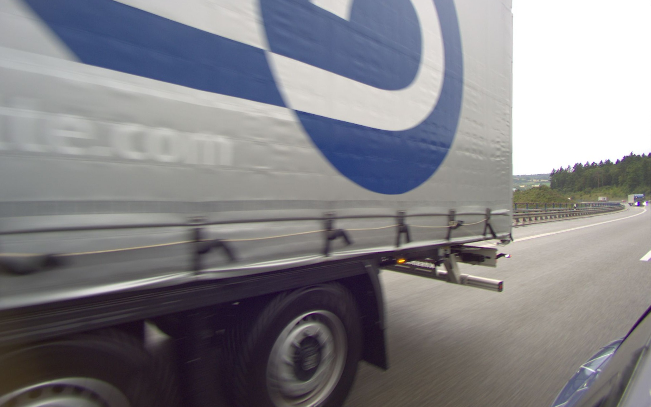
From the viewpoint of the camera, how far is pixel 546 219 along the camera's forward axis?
25348mm

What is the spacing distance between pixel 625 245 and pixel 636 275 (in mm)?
6058

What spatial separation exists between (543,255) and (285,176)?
9.89 m

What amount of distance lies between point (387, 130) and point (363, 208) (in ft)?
1.90

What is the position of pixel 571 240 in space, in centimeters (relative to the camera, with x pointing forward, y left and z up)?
(1255, -933, -149)

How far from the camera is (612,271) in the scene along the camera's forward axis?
23.4ft

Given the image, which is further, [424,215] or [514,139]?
[514,139]

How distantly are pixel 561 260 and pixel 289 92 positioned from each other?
9.22 meters

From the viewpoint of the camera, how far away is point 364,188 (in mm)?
2066

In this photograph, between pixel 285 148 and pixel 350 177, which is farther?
pixel 350 177

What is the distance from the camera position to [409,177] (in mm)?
2470

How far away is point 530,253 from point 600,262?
1.57 m

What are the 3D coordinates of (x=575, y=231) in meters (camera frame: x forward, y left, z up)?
(16.37, -12.36, -1.49)

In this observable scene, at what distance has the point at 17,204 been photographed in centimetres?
109

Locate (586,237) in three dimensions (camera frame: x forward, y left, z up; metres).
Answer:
(13.74, -10.84, -1.49)

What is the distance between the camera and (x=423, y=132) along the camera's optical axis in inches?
106

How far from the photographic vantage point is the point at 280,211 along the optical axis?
175 cm

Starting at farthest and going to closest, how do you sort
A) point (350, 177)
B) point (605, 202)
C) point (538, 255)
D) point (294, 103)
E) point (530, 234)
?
point (605, 202) → point (530, 234) → point (538, 255) → point (350, 177) → point (294, 103)

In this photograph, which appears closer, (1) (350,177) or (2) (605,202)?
(1) (350,177)

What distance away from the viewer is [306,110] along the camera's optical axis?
1.98 meters

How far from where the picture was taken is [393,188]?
7.77 feet

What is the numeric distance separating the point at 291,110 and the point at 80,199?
996 mm

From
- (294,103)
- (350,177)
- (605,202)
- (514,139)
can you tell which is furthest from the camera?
(605,202)
